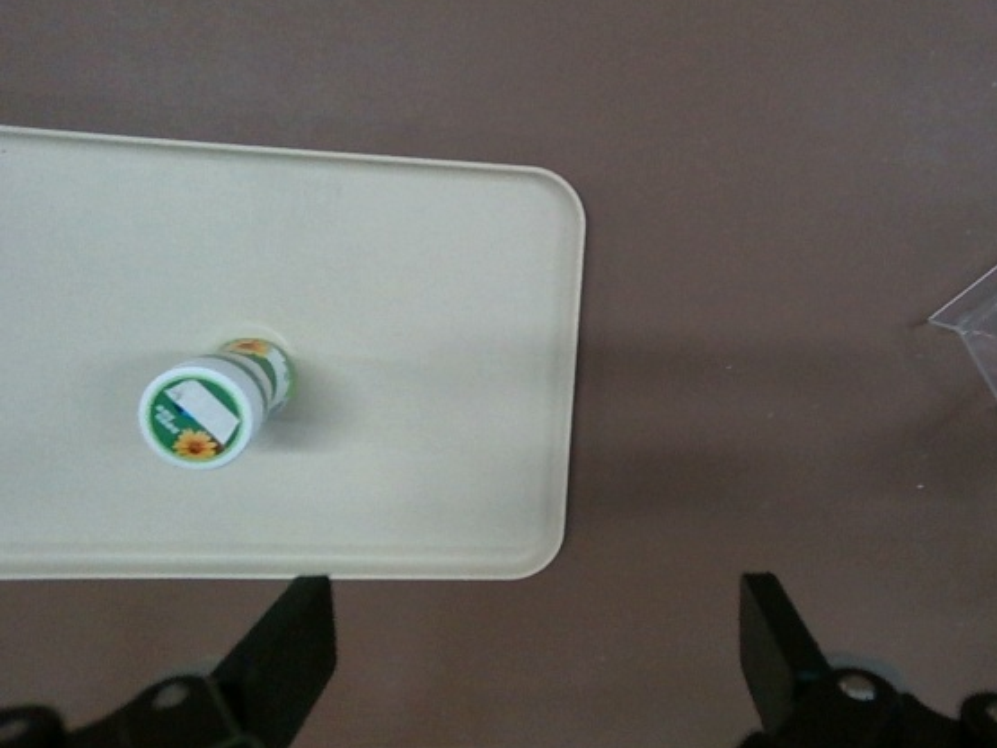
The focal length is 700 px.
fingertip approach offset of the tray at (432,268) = 28.0cm
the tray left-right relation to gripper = Left
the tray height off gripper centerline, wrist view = 6.2cm up
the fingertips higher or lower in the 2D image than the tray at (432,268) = Lower
